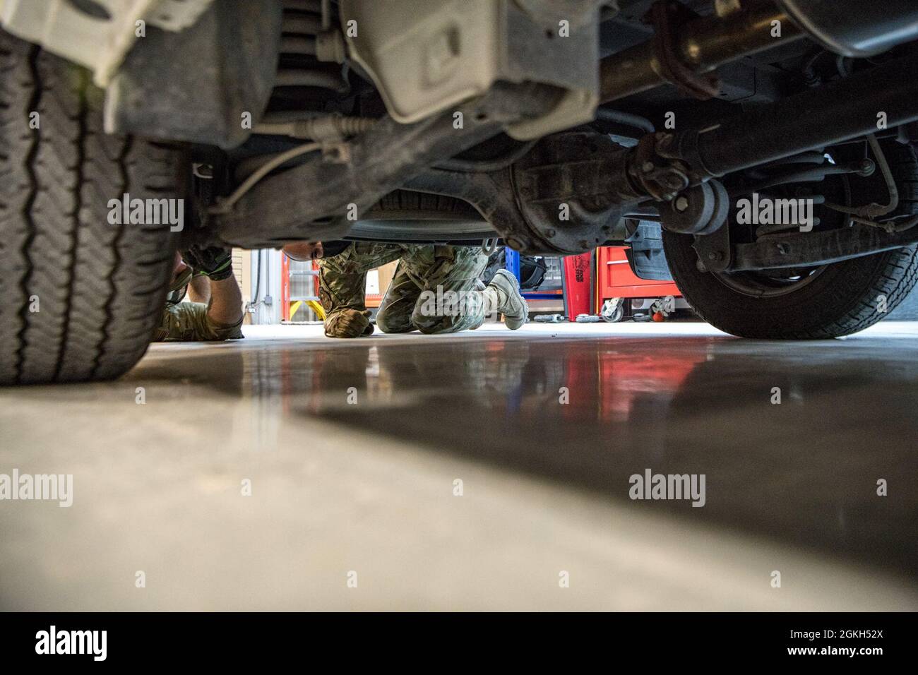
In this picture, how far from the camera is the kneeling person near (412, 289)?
3079 mm.

